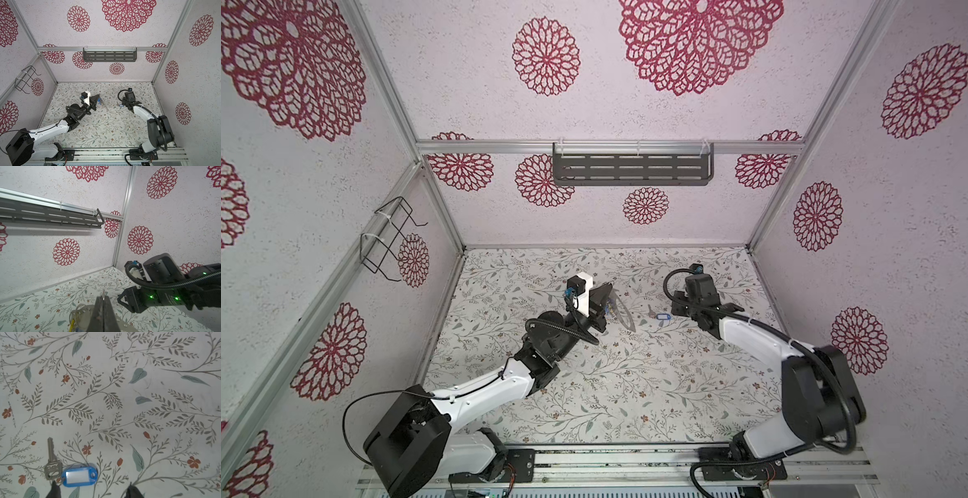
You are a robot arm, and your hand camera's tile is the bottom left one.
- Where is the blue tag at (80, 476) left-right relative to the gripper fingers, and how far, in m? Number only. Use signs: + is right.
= -0.018
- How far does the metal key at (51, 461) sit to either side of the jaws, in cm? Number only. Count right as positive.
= -5.8
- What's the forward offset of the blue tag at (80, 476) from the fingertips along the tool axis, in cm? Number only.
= 8.0
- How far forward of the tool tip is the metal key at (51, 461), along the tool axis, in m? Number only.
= 0.097
